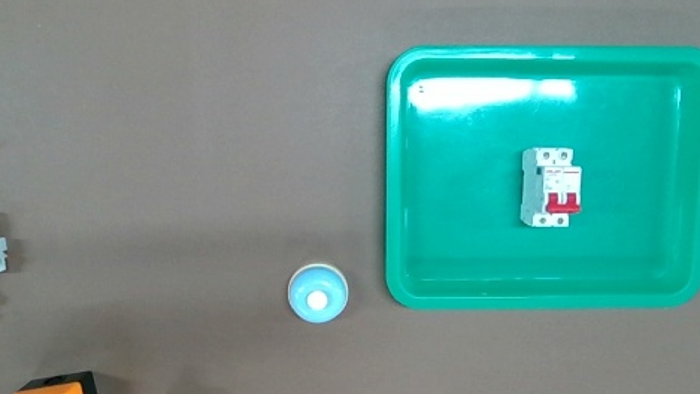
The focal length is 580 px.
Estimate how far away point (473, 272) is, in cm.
61.9
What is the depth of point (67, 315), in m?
0.62
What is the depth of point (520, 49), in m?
0.56
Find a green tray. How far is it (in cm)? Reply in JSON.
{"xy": [551, 57], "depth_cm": 56.3}
